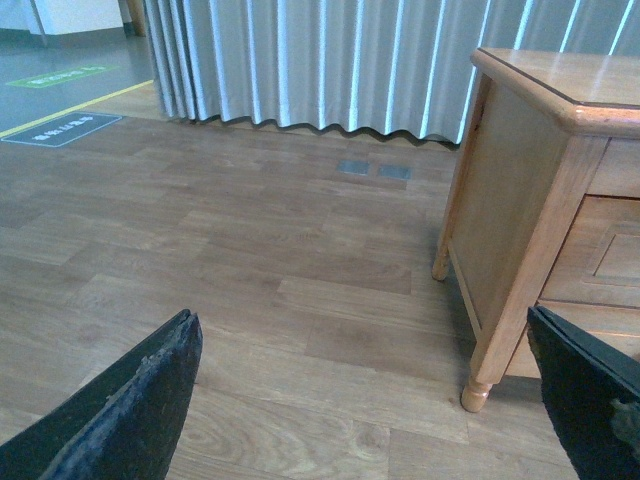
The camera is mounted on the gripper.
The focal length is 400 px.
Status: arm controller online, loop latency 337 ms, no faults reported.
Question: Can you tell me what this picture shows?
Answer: It shows a wood-look floor with a wooden cabinet on the right, a pale blue-grey curtain at the back, and dark gripper fingers at the bottom edges.

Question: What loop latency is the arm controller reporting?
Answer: 337 ms

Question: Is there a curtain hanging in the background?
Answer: Yes, a pale pleated one.

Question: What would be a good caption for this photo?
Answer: A gripper's view of a wooden cabinet on a plank floor.

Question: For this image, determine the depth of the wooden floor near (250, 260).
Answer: roughly 41.5 inches

